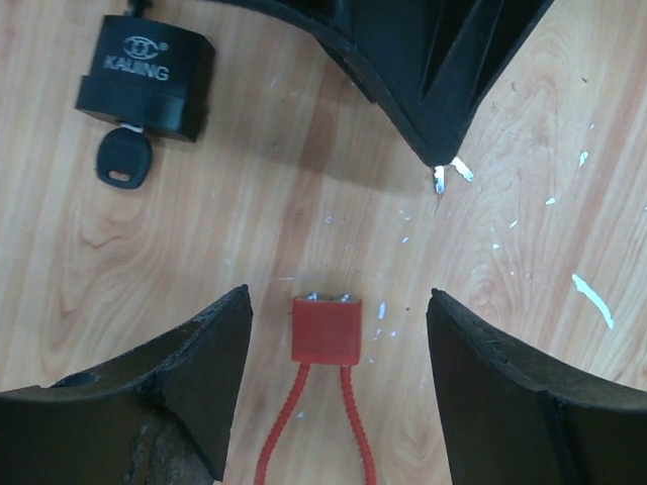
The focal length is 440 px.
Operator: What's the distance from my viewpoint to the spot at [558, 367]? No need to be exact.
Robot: Estimated at 8 cm.
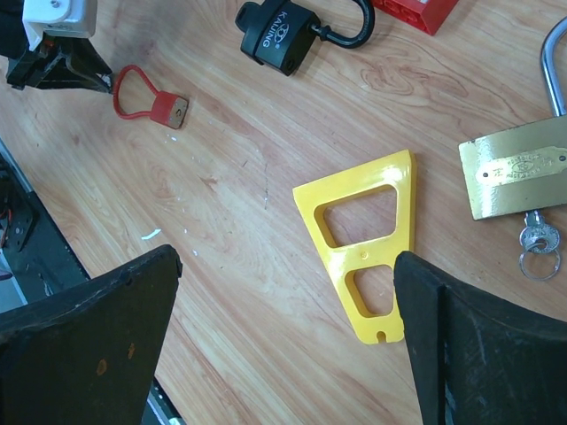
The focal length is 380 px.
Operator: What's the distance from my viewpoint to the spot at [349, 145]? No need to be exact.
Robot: Estimated at 29 cm.
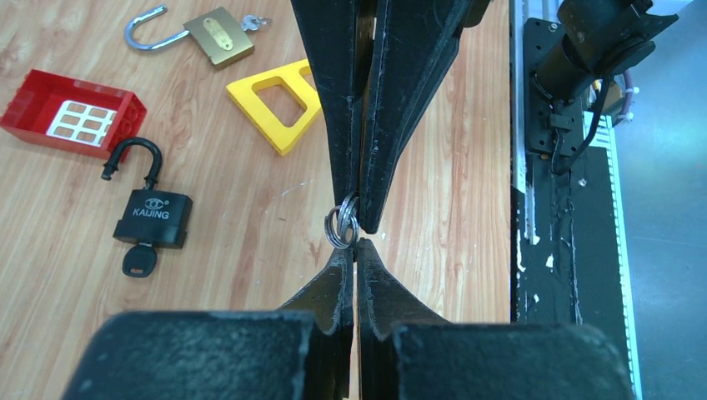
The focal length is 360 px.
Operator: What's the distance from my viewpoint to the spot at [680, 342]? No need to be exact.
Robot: Estimated at 37 cm.
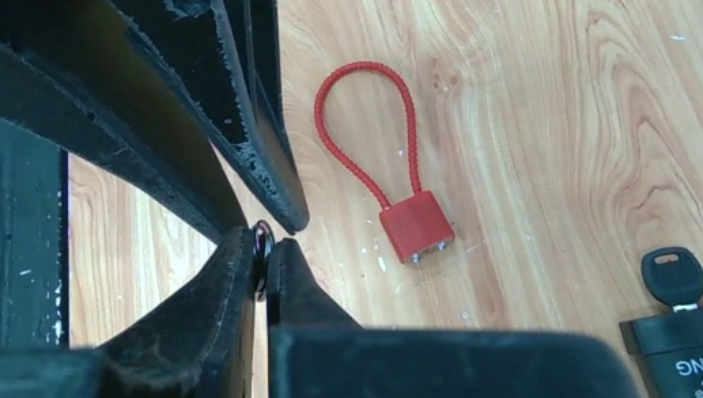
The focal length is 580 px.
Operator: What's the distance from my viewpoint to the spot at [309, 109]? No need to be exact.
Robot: Estimated at 39 cm.
